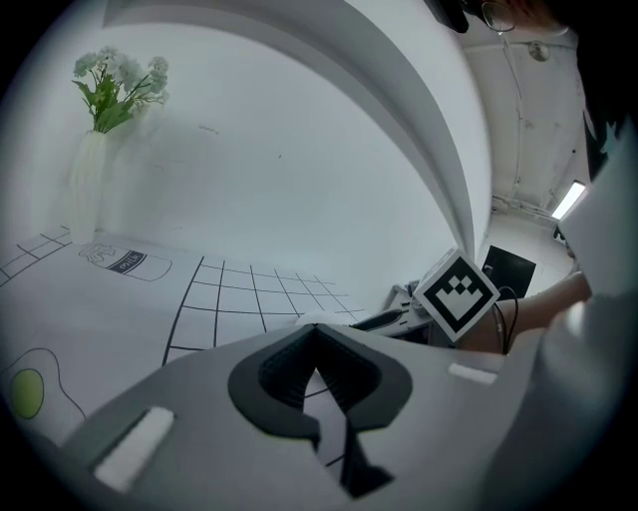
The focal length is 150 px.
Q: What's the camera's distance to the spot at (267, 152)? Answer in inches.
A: I'd say 11.4 in.
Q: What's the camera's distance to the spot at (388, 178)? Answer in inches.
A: I'd say 19.3 in.
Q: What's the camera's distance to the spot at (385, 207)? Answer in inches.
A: I'd say 21.3 in.
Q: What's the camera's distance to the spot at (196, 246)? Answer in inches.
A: I'd say 11.3 in.
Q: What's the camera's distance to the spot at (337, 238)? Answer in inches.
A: I'd say 19.0 in.
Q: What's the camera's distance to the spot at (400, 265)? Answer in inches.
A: I'd say 30.8 in.
